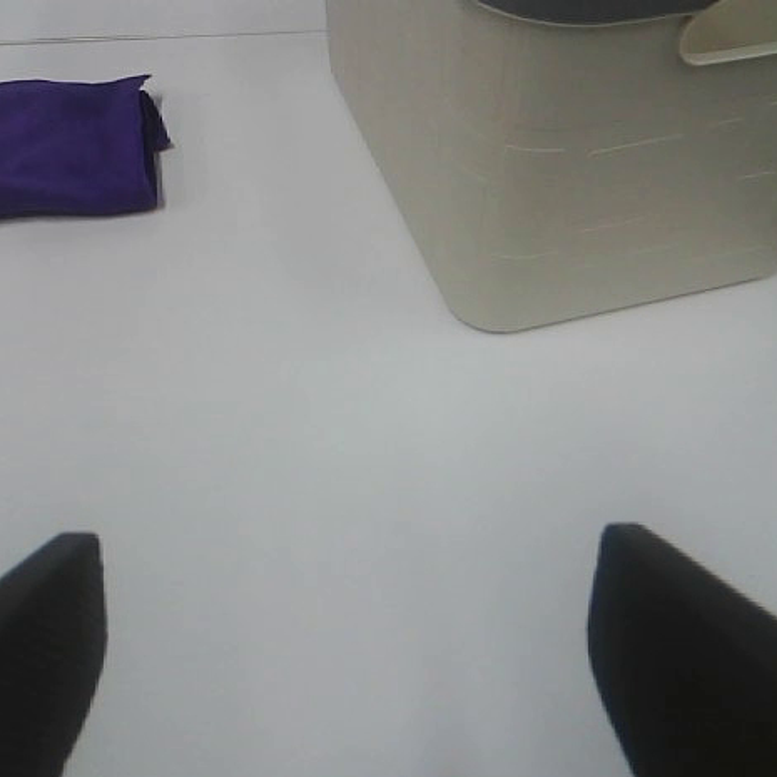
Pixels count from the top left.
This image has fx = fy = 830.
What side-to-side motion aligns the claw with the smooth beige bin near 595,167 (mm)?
Right: 116 mm

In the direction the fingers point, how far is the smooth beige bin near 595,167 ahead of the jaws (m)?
0.274 m

